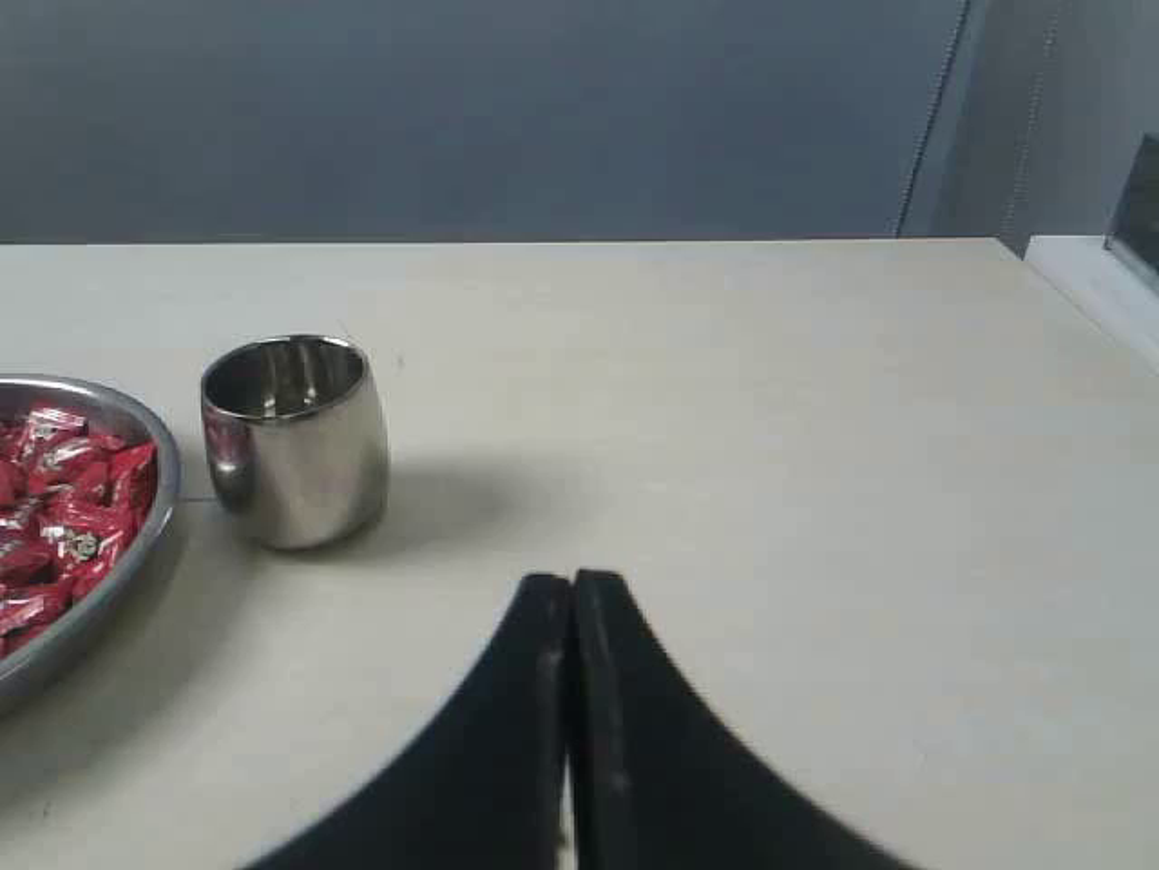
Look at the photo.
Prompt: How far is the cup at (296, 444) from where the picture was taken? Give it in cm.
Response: Close to 34.5 cm.

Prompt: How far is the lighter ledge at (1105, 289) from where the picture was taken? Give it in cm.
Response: Close to 60.6 cm.

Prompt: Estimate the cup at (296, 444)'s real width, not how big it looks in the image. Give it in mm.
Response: 72 mm

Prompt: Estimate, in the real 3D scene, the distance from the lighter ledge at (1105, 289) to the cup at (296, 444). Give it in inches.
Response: Straight line: 21.2 in.

